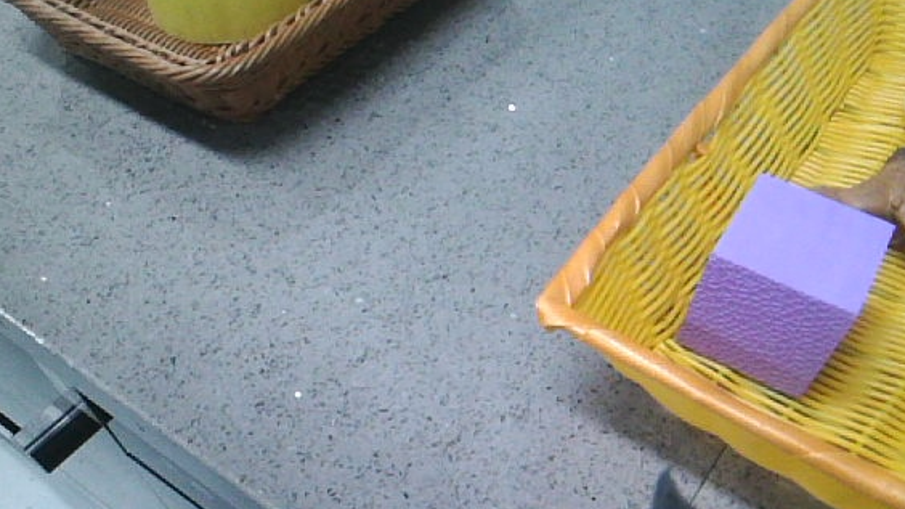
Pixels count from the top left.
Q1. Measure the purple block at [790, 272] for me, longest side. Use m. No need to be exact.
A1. 0.08 m

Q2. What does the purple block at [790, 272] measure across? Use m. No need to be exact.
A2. 0.06 m

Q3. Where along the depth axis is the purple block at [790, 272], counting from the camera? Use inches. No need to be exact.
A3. 12 in

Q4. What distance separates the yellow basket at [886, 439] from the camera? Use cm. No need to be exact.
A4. 34 cm

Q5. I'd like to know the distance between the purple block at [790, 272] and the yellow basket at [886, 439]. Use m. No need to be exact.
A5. 0.09 m

